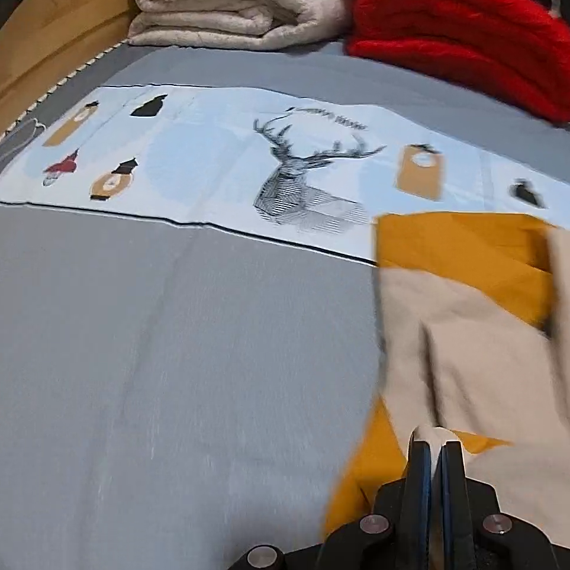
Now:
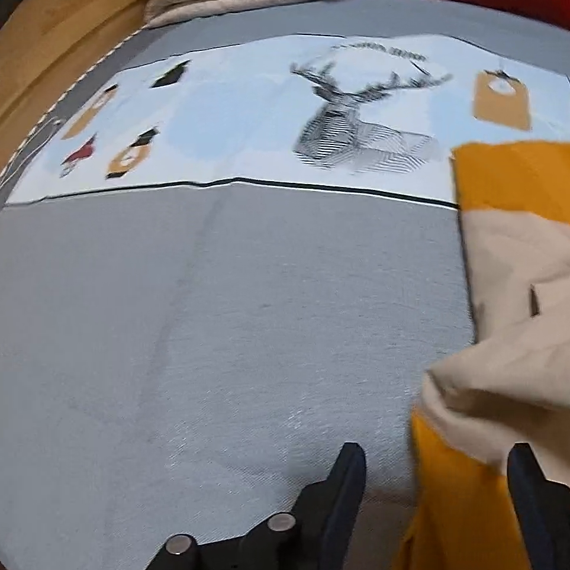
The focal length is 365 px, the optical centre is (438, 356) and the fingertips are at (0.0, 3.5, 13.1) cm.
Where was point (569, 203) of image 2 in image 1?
[460, 264]
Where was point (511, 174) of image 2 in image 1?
[417, 240]
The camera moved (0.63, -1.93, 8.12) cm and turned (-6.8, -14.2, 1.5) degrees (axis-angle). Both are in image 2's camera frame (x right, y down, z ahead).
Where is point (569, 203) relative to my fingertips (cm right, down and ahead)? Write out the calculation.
Match in image 1: (460, 264)
Lens distortion: too large to triangulate
Depth ≈ 23.6 cm
Right of the camera ≈ 9.5 cm
Down from the camera ≈ -11.1 cm
Offset = (right, down, depth) − fingertips = (9.5, -11.1, 23.6) − (0.0, 3.5, 13.1) = (9.5, -14.6, 10.5) cm
If I closed now, would that point be between the fingertips? no
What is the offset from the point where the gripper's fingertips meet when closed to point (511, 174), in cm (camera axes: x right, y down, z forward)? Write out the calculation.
Match in image 1: (417, 240)
Lens distortion: too large to triangulate
Depth ≈ 24.2 cm
Right of the camera ≈ 5.4 cm
Down from the camera ≈ -13.5 cm
Offset = (right, down, depth) − fingertips = (5.4, -13.5, 24.2) − (0.0, 3.5, 13.1) = (5.4, -17.0, 11.1) cm
If I closed now, would that point be between the fingertips? no
